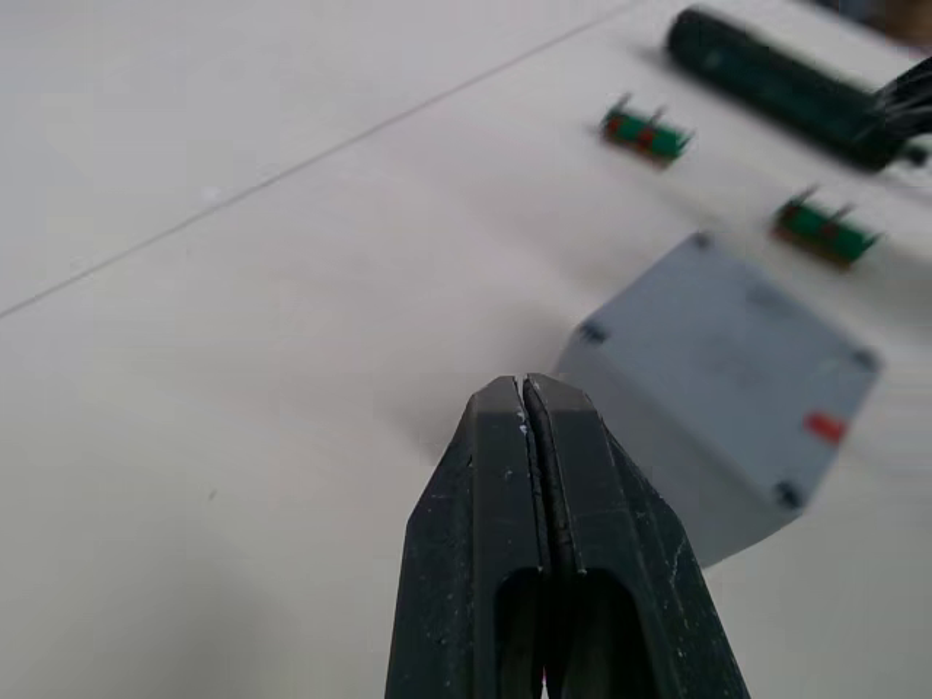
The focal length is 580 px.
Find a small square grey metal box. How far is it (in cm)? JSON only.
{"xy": [730, 392], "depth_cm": 15.5}
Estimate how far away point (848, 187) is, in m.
0.368
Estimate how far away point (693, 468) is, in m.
0.151
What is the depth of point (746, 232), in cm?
31.6
